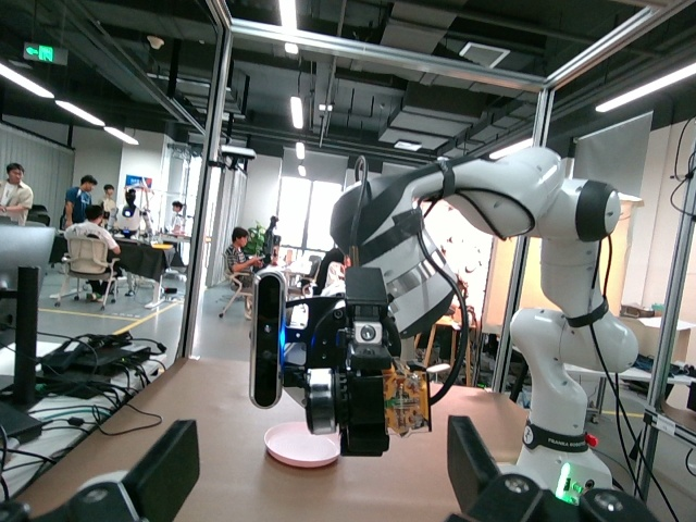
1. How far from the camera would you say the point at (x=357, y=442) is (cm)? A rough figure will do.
31 centimeters
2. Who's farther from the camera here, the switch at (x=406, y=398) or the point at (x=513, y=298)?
the point at (x=513, y=298)
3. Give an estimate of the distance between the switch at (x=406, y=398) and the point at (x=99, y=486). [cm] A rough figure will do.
25 centimeters
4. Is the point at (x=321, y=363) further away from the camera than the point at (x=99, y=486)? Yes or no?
yes
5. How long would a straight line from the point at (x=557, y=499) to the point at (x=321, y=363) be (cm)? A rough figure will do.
26 centimeters
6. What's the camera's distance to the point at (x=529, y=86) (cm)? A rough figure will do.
157 centimeters
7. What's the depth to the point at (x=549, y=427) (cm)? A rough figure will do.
90 centimeters
